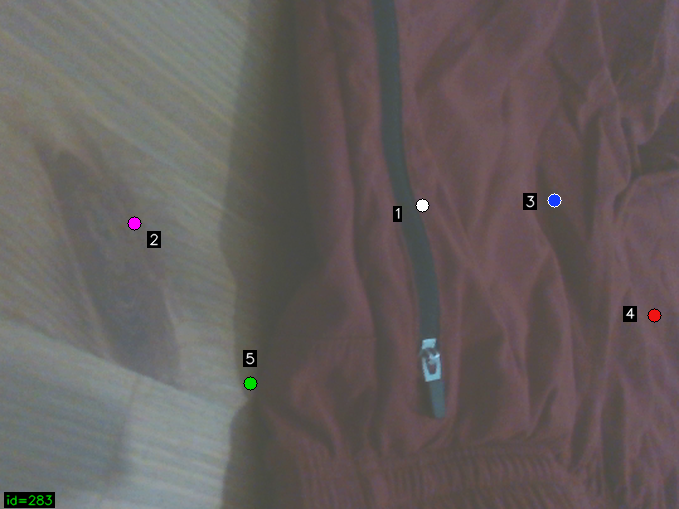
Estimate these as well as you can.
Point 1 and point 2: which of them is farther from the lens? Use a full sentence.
Comparing point 1 with point 2, the object at greater depth is point 1.
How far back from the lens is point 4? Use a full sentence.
From where the picture was taken, point 4 is about 40.6 centimetres away.
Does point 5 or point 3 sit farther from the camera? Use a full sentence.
Between point 5 and point 3, the object deeper in the scene is point 3.
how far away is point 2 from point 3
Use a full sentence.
As the crow flies, point 3 to point 2 is 20.1 centimetres.
